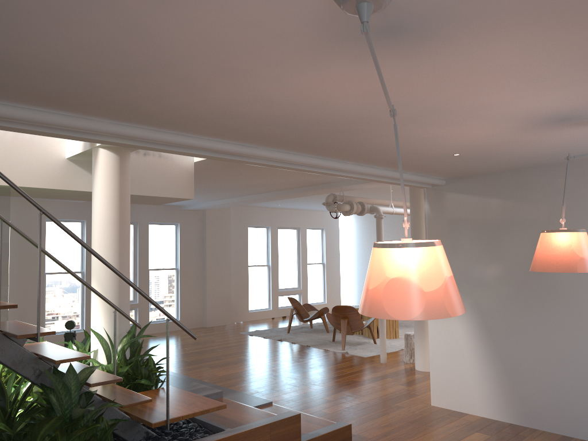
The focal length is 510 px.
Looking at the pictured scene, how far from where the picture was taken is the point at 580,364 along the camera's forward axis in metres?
4.30

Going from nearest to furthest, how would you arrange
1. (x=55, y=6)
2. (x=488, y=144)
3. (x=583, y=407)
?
(x=55, y=6), (x=488, y=144), (x=583, y=407)

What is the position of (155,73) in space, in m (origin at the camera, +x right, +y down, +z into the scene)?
(-0.57, -0.61, 2.11)

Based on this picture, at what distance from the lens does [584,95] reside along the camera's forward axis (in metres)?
2.50

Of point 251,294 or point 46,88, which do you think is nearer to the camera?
point 46,88

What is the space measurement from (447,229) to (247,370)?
349 cm

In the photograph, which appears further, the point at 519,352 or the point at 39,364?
the point at 519,352

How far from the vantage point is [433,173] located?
488 centimetres

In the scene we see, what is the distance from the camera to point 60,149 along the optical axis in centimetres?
498

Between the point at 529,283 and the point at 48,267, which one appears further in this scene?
the point at 48,267

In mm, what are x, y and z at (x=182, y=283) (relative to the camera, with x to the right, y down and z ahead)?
(-2450, 1399, 11229)

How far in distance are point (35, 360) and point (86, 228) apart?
23.9 feet

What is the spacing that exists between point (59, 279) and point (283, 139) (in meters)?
7.69

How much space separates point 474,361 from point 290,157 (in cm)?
285

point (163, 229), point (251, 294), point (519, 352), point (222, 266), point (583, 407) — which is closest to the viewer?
point (583, 407)

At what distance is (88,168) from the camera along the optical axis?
16.9 feet

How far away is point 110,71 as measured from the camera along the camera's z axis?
2.07 m

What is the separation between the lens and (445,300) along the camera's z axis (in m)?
1.60

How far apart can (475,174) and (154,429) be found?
367 cm

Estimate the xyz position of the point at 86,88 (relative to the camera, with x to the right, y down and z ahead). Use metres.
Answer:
(-0.92, -0.59, 2.27)

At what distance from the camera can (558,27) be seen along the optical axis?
1.74 meters

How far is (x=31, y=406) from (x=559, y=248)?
3362mm

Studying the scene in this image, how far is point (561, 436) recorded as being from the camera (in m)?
4.36
